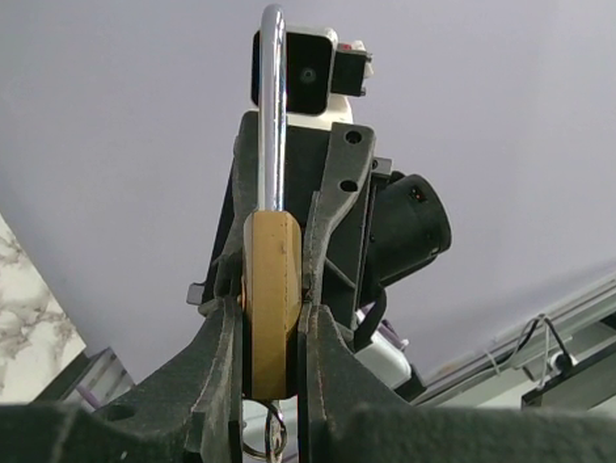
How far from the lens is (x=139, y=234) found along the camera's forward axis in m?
0.75

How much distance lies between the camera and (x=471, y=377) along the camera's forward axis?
0.78m

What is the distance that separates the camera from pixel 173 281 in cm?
76.5

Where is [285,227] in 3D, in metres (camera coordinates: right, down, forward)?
(-0.006, -0.001, 0.124)

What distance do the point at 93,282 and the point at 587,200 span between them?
750 mm

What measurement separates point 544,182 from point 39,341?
0.73 meters

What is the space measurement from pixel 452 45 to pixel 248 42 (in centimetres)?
28.5

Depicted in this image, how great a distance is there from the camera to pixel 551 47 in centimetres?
73.5

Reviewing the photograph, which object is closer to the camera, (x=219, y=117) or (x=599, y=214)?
(x=219, y=117)

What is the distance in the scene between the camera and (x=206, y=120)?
2.397 feet

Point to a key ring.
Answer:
(271,433)

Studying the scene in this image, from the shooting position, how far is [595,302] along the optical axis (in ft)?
2.54

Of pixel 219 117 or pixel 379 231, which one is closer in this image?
pixel 379 231

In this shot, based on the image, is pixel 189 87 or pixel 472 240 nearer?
pixel 189 87

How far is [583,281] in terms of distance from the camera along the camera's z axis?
2.615 ft

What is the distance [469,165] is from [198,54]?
1.370 feet

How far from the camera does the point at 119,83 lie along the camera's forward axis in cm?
71.6

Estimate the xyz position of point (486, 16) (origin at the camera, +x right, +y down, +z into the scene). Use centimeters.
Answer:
(24.8, -29.8, 72.3)
